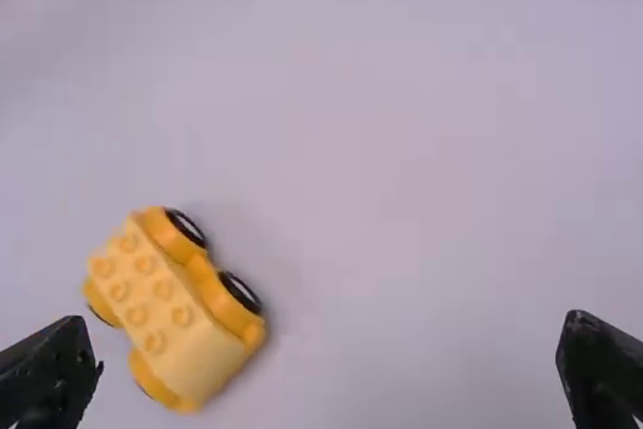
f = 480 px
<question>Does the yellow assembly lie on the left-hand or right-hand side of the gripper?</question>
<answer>Hmm, left.</answer>
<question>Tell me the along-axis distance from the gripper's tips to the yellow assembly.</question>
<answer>Still 8.5 cm.</answer>
